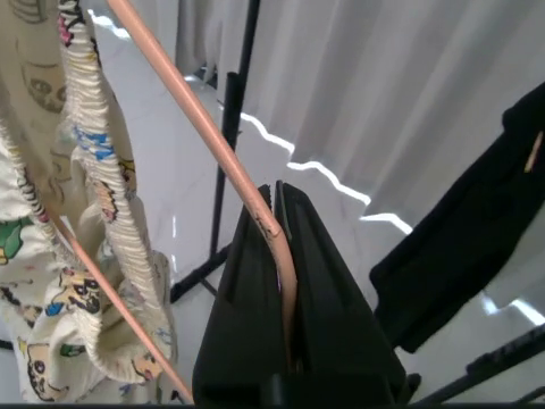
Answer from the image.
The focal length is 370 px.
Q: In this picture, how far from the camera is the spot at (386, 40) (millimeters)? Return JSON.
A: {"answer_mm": 1274}
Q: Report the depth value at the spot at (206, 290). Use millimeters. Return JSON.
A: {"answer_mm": 1249}
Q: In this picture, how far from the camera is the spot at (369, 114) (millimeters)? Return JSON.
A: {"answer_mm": 1457}
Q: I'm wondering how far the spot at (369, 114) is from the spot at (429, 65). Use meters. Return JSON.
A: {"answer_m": 0.287}
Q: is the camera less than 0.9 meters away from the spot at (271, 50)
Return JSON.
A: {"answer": false}
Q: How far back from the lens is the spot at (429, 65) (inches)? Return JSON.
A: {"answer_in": 48.2}
